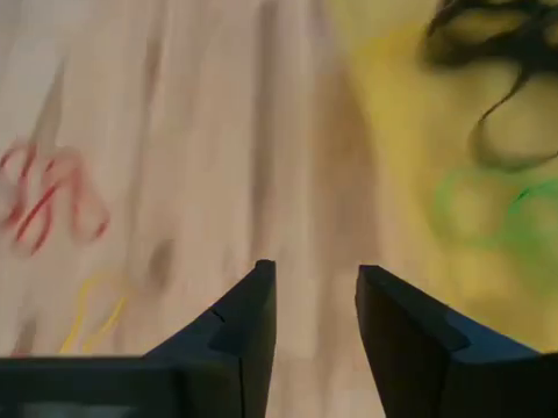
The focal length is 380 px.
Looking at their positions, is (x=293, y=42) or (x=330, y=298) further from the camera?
(x=293, y=42)

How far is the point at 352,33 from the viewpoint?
0.928 ft

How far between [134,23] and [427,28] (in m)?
0.26

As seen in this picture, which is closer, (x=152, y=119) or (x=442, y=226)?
(x=442, y=226)

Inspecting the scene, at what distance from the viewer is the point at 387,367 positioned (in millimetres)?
81

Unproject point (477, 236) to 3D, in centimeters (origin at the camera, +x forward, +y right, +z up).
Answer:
(21.8, 11.6, -1.6)

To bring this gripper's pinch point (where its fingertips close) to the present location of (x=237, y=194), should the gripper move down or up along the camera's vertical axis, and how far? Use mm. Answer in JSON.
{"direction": "up", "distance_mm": 29}

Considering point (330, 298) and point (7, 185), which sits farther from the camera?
point (7, 185)

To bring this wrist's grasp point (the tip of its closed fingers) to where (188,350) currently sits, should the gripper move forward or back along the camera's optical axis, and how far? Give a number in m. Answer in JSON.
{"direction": "back", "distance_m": 0.050}

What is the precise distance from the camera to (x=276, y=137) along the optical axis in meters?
0.27

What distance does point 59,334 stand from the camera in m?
0.27

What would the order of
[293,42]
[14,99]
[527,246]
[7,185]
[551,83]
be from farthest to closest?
[14,99] → [7,185] → [293,42] → [551,83] → [527,246]

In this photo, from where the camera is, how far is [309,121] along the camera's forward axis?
10.60 inches

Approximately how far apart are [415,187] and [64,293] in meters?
0.26

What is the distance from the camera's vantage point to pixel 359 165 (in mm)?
250

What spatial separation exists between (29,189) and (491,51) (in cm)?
36.6

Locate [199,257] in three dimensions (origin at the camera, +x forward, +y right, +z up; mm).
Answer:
(259, -54, -33)

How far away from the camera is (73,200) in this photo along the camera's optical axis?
0.30 m

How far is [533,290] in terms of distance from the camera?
0.20 metres

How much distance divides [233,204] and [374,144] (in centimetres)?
10.5

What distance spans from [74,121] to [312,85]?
0.680ft

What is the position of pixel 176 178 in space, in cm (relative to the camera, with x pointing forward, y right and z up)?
(28.3, -7.7, 2.3)

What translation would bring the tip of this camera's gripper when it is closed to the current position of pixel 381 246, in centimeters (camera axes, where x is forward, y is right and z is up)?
(12.2, 5.1, -0.4)

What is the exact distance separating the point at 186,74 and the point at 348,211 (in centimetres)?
17.9

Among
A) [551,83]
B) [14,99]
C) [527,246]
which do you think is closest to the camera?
[527,246]

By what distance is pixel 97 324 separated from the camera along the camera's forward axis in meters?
0.26

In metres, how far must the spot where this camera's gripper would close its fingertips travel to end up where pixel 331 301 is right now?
0.13
